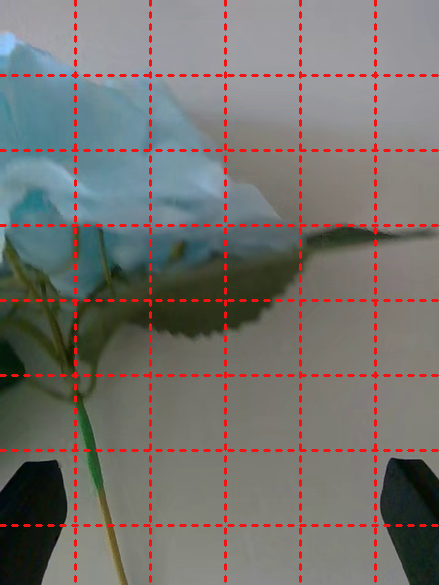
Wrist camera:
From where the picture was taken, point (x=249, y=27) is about 14 cm away.
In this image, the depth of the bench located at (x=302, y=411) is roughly 14 cm.
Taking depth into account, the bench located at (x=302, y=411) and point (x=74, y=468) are 10 cm apart.
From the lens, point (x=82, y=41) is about 14 cm away.
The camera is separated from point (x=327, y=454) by 14 cm.
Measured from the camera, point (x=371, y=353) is 13 cm away.
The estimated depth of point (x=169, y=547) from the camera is 14 cm.
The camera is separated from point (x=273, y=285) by 14 cm.
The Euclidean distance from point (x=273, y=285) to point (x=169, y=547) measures 11 cm.
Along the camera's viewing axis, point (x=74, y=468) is 15 cm out.
